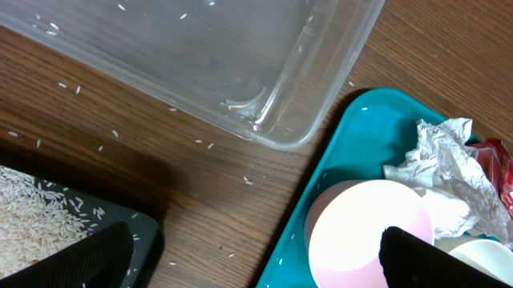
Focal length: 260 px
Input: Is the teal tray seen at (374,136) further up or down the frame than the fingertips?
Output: The teal tray seen at (374,136) is further up in the frame.
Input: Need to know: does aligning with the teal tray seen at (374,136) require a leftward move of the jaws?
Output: No.
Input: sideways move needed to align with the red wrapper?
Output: 23.3 cm right, roughly.
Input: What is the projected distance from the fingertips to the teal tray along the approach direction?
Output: 17.1 cm.
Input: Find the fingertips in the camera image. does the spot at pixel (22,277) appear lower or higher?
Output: In the camera image, the spot at pixel (22,277) appears lower than the fingertips.
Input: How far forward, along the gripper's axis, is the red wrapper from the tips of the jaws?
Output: Around 15.1 cm to go.
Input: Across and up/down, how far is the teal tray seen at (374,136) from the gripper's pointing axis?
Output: Move the gripper 12.0 cm right and 3.7 cm down.
